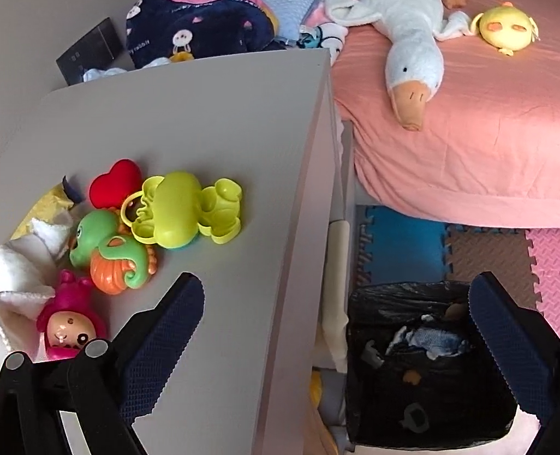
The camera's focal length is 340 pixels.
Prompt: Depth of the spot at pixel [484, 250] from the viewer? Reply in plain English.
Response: Seen from the camera, the spot at pixel [484, 250] lies at a depth of 89.9 centimetres.

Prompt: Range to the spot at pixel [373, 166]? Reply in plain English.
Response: The z-distance from the camera to the spot at pixel [373, 166] is 79.8 centimetres.

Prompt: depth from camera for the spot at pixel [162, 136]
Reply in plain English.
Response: From the lens, the spot at pixel [162, 136] is about 29.1 centimetres away.

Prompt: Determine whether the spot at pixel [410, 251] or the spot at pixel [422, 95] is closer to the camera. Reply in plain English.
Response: Between the spot at pixel [410, 251] and the spot at pixel [422, 95], the one more in the foreground is the spot at pixel [422, 95].

